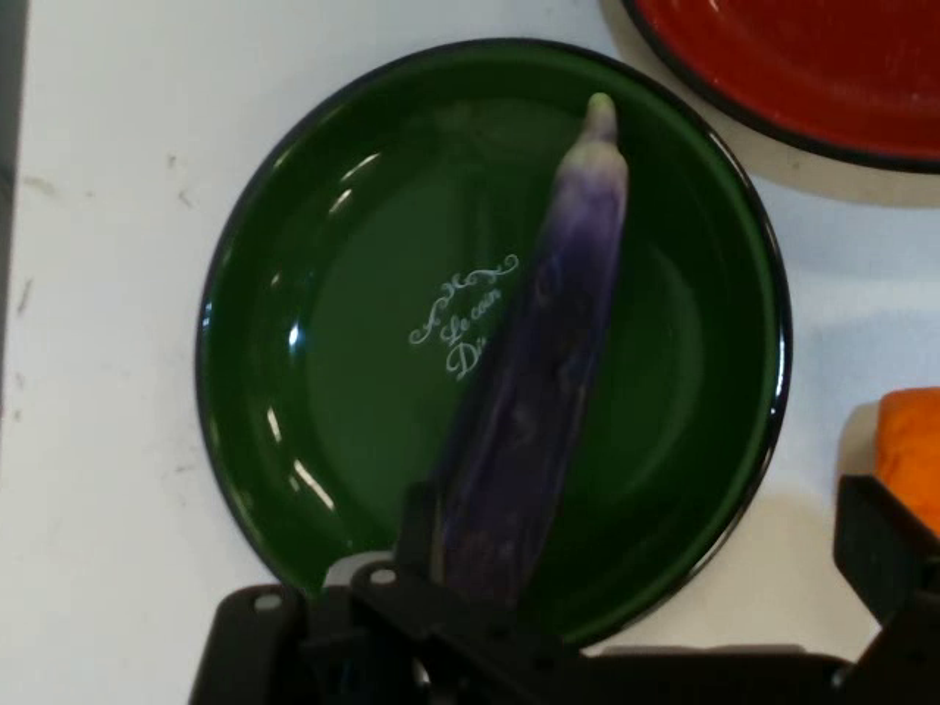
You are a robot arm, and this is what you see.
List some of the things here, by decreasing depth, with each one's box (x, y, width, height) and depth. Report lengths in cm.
green plate: [195, 40, 597, 603], 36.9 cm
red plate: [623, 0, 317, 172], 30.8 cm
purple eggplant: [436, 94, 193, 513], 29.1 cm
orange object: [875, 388, 65, 147], 25.0 cm

